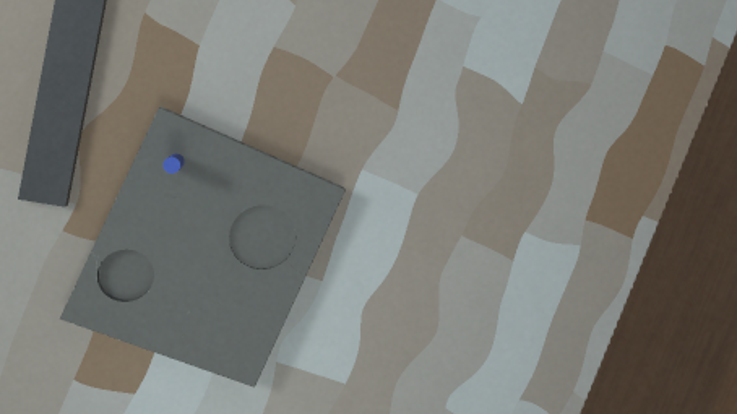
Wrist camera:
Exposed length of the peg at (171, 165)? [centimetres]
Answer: 2.6
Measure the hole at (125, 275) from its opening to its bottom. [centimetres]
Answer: 0.5
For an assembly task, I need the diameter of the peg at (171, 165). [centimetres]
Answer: 0.8
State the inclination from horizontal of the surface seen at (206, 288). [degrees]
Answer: 0
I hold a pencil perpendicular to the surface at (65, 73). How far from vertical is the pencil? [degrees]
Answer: 0
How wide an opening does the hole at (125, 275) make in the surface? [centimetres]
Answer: 2.9
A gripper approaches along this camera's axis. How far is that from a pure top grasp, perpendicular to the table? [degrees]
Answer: 12
